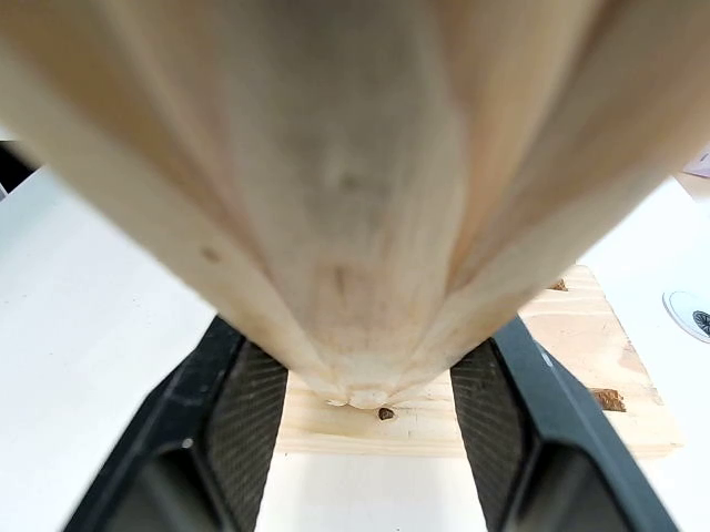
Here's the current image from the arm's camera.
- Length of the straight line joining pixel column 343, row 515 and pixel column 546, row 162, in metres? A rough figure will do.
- 0.17 m
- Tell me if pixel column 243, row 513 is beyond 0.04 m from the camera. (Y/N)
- Y
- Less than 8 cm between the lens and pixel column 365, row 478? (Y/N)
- N
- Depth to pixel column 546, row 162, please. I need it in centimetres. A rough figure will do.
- 4 cm
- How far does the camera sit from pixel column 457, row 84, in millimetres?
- 34 mm
